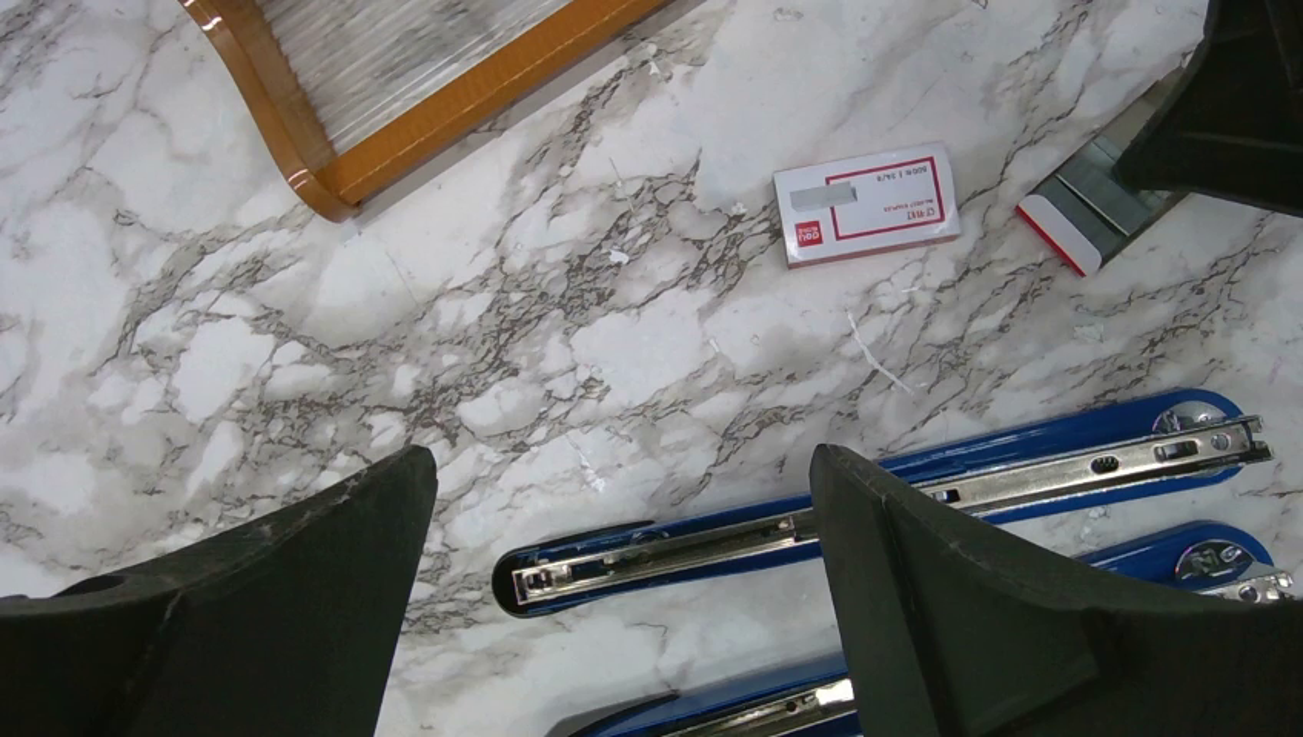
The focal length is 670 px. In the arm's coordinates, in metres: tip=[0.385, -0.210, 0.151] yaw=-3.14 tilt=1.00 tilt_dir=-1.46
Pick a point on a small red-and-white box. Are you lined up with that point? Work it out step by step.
Small red-and-white box: pixel (865, 206)
Going straight down, the gripper lands at: (687, 460)
Error right in the image ≈ 0.073 m
Error up in the image ≈ 0.101 m
Image right, in the arm's axes = (cos(yaw), sin(yaw)) = (cos(-3.14), sin(-3.14)) = (-1.000, -0.002)
Image up, in the arm's axes = (-sin(yaw), cos(yaw)) = (0.002, -1.000)
Move = error right × image right + error up × image up = 0.073 × (-1.000, -0.002) + 0.101 × (0.002, -1.000) = (-0.073, -0.101) m
Target = tip + move = (0.385, -0.210) + (-0.073, -0.101) = (0.312, -0.311) m
Length of the move = √((-0.073)² + (-0.101)²) = 0.125 m
Lined up (within 0.02 m)? 0.125 ≥ 0.02, so no
